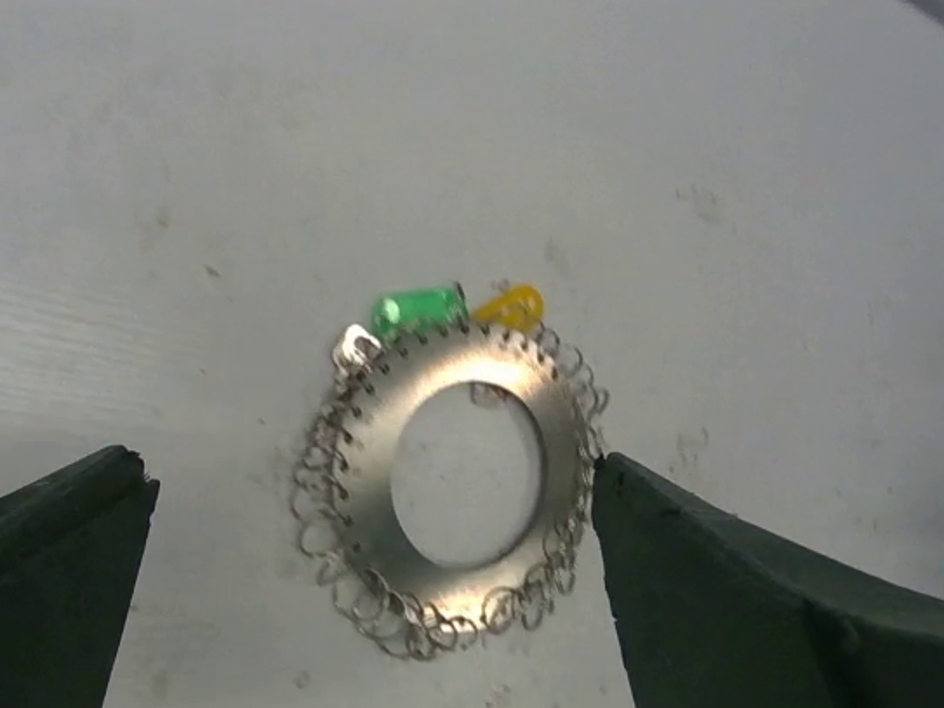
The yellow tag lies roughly 23.2 centimetres from the fingertips.
